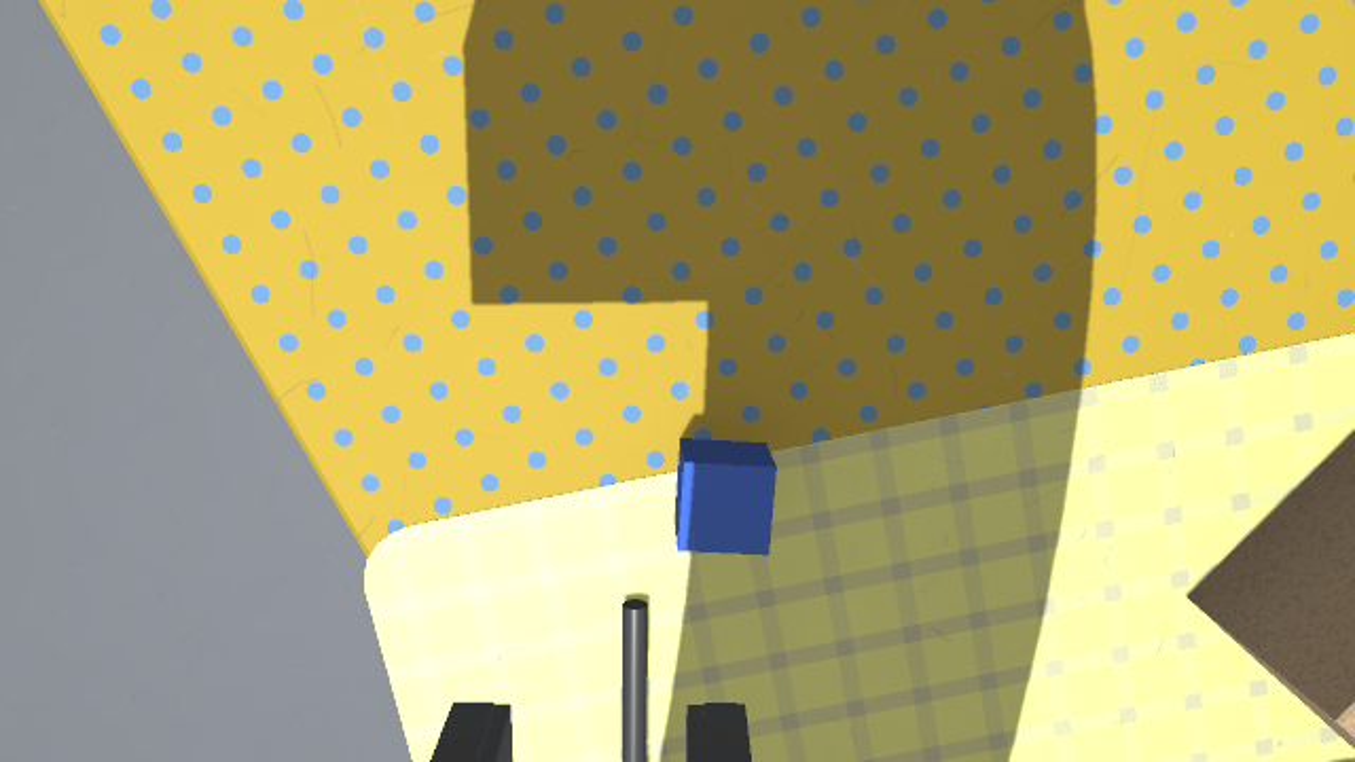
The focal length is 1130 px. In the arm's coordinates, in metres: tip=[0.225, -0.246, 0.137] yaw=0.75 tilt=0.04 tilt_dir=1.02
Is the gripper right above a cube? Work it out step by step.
Cube: pixel (725, 496)
Going straight down, the gripper lands at: (614, 445)
Offset right in the image: about 0.027 m
Offset up in the image: about -0.006 m
Image right, in the arm's axes = (cos(yaw), sin(yaw)) = (cos(0.75), sin(0.75)) = (0.732, 0.682)
Image up, in the arm's axes = (-sin(yaw), cos(yaw)) = (-0.682, 0.732)
Move = offset right * image right + offset up * image up = 0.027 * (0.732, 0.682) + (-0.006) * (-0.682, 0.732) = (0.024, 0.014) m
New position = tip + move = (0.225, -0.246) + (0.024, 0.014) = (0.249, -0.232) m
Distance to move = sqrt(0.024^2 + 0.014^2) = 0.028 m
Lined up (within 0.02 m)? 0.028 >= 0.02, so no
